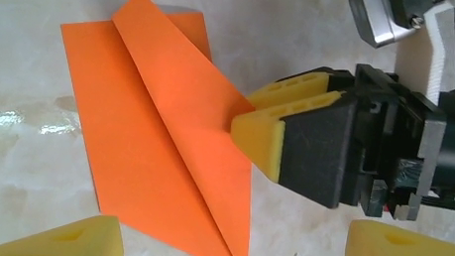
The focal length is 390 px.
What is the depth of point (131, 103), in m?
0.218
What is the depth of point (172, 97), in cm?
20.8
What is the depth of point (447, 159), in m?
0.189
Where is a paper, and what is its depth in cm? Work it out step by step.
Location: (157, 106)
Opposite edges: (88, 158), (228, 129)
Span in pixels = sqrt((228 - 88)**2 + (158 - 129)**2) = 143 px
True span ~ 7.4 cm
Distance = focal length * true span / span in pixels = 390 * 7.4 / 143 = 20.2 cm
